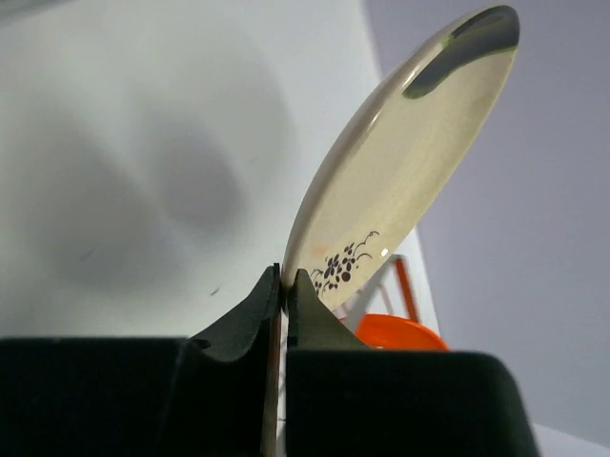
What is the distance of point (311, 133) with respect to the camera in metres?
0.421

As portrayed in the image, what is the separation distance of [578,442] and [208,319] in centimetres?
102.9

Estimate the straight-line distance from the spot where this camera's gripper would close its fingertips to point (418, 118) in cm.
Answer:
9.1

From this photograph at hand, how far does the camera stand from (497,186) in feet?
1.821

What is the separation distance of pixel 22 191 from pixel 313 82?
1.005 feet

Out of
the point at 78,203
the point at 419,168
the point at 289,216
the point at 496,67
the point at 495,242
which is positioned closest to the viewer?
the point at 496,67

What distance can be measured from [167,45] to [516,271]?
641 millimetres

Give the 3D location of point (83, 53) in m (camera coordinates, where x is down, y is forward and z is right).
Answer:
(-0.109, 0.227, -0.135)

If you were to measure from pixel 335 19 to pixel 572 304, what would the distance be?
1.984ft

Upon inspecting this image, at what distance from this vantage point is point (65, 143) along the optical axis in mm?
222

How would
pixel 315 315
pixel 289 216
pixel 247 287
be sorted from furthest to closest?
pixel 289 216, pixel 247 287, pixel 315 315

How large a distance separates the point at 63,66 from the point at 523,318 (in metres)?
0.807

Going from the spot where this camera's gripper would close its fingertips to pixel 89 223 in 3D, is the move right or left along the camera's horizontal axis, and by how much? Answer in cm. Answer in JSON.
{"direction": "left", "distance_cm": 13.1}

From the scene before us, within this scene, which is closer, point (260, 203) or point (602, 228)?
point (260, 203)

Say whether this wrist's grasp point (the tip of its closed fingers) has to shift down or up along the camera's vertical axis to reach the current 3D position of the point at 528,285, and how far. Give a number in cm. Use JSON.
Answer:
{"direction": "down", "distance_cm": 7.9}

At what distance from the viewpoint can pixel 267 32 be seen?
0.353 m

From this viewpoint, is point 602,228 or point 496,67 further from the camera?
point 602,228

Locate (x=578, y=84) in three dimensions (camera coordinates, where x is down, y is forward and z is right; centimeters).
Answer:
(-16.7, 41.9, 31.2)

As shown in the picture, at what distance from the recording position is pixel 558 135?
46.6 centimetres

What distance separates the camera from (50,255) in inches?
8.69

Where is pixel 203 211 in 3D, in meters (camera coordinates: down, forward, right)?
(-0.016, 0.309, -0.083)

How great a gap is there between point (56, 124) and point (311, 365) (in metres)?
0.248

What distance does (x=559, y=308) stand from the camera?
659 millimetres

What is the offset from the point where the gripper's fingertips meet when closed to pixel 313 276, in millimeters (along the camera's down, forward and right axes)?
(4, 26, 10)

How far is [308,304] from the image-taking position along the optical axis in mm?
102

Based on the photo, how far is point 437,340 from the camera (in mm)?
373

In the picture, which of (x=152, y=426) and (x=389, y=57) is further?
(x=389, y=57)
